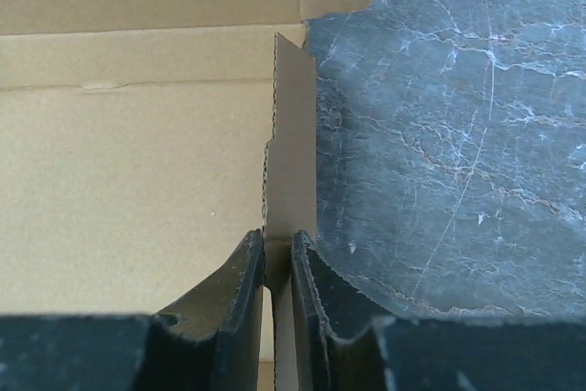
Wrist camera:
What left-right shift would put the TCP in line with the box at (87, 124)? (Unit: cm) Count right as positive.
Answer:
-9.4
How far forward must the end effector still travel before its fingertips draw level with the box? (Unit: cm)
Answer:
7.8
